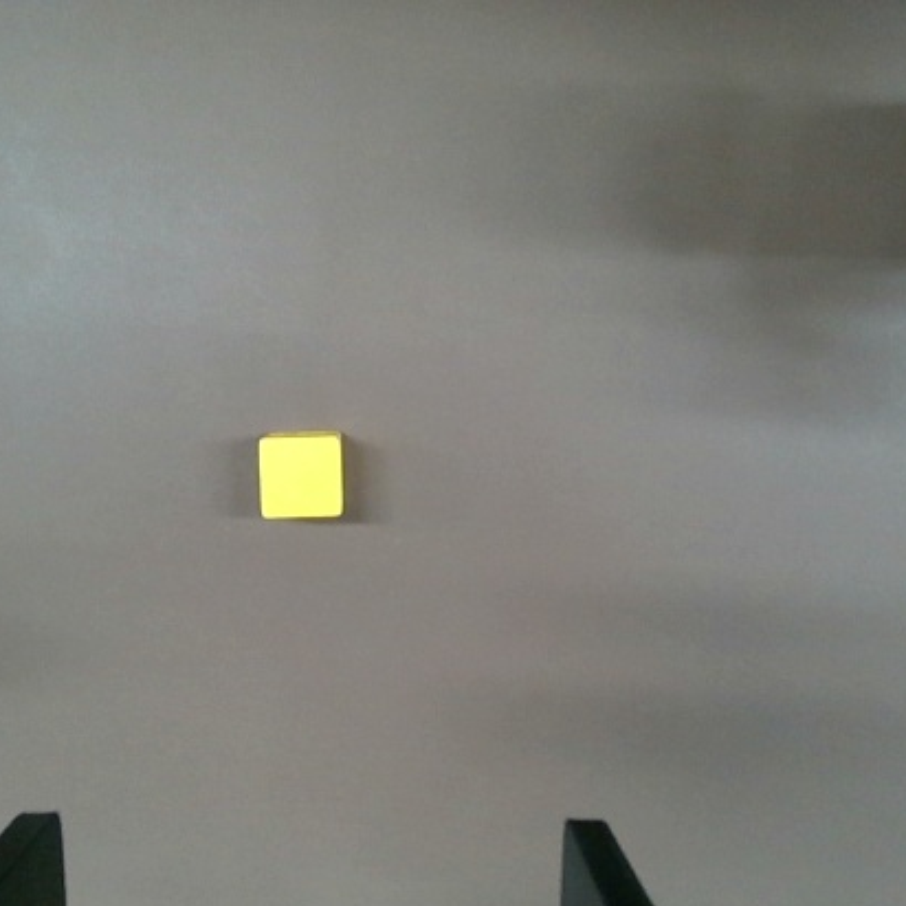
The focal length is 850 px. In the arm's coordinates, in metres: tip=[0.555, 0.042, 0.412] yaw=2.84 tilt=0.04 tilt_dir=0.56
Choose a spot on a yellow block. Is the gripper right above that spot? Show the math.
Yellow block: pixel (300, 462)
Spot straight below the gripper: (373, 527)
Gap right in the picture ≈ -0.042 m
Gap up in the picture ≈ 0.048 m
Picture right, in the arm's axes = (cos(yaw), sin(yaw)) = (cos(2.84), sin(2.84)) = (-0.955, 0.297)
Picture up, in the arm's axes = (-sin(yaw), cos(yaw)) = (-0.297, -0.955)
Move = gap right × picture right + gap up × picture up = -0.042 × (-0.955, 0.297) + 0.048 × (-0.297, -0.955) = (0.026, -0.058) m
New position = tip + move = (0.555, 0.042) + (0.026, -0.058) = (0.581, -0.016) m
Distance to move = √(0.026² + (-0.058)²) = 0.064 m
Lined up (within 0.02 m)? 0.064 ≥ 0.02, so no
